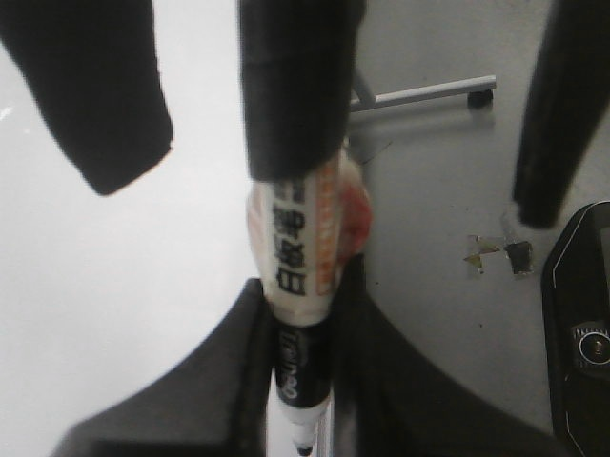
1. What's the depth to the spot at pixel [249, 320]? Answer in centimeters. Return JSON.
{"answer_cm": 9.5}
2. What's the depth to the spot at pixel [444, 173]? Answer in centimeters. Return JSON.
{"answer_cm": 112.7}
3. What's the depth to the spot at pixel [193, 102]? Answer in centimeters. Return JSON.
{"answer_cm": 37.8}
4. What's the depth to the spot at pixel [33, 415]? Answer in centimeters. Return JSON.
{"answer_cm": 27.7}
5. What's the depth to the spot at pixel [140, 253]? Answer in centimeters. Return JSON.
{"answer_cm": 32.7}
